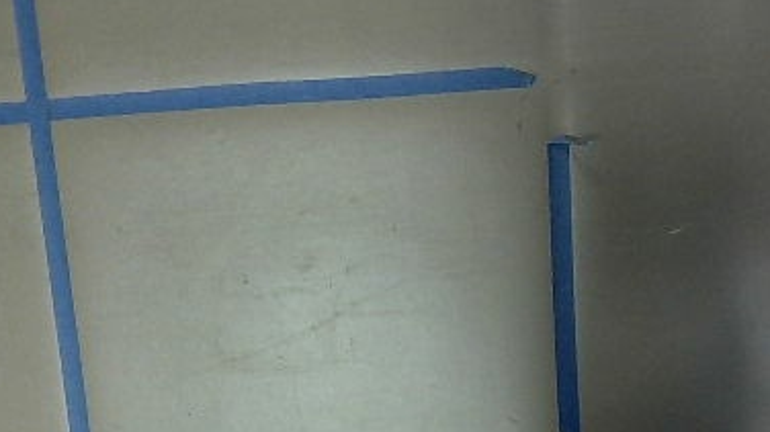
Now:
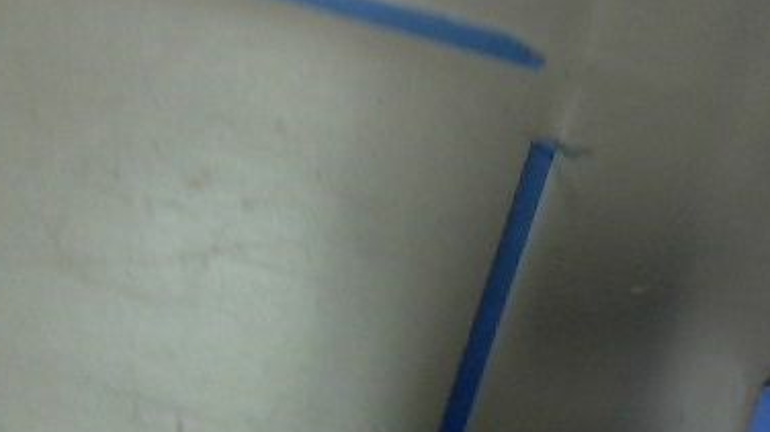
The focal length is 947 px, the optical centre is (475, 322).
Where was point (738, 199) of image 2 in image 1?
[730, 129]
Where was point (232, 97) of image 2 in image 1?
[312, 193]
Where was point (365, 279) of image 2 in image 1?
[458, 297]
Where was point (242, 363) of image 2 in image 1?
[385, 397]
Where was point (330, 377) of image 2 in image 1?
[457, 385]
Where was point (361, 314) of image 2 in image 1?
[464, 325]
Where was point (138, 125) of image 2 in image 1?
[250, 240]
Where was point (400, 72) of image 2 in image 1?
[431, 128]
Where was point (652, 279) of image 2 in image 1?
[684, 217]
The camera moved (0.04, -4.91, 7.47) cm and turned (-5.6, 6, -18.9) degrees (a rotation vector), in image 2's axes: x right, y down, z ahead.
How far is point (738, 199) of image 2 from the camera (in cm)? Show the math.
Match in image 1: (730, 129)
Lens distortion: small
With the camera's turn undone = (730, 129) rotated by (5.6, -6, 18.9) degrees = (695, 116)
Parallax in y = 116 - 199 = -83 px
Pixels from centre = 116 - 322 = -206 px
Depth = (focal length * move down - pixels from centre * move ahead) / parallax = (947 * (-4.91) - (-206) * 7.47) / (-83) = (-4649.77 - (-1538.82)) / (-83) = -3110.95 / (-83) = 37.5 cm
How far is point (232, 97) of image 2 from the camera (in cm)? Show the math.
Match in image 1: (312, 193)
Lens distortion: small
With the camera's turn undone = (312, 193) rotated by (5.6, -6, 18.9) degrees = (274, 30)
Parallax in y = 30 - 97 = -67 px
Pixels from centre = 30 - 322 = -292 px
Depth = (focal length * move down - pixels from centre * move ahead) / parallax = (947 * (-4.91) - (-292) * 7.47) / (-67) = (-4649.77 - (-2181.24)) / (-67) = -2468.53 / (-67) = 36.8 cm
